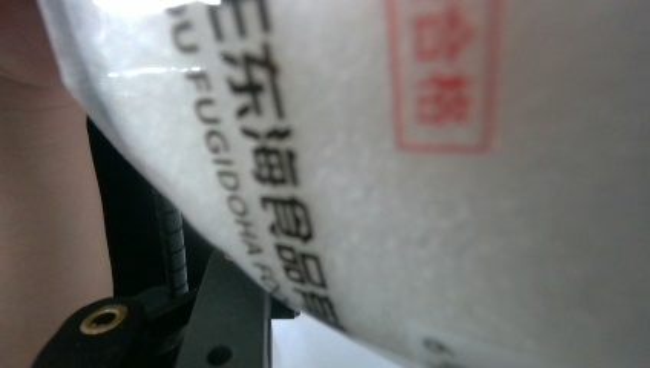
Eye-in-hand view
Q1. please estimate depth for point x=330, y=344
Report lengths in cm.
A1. roughly 24.8cm

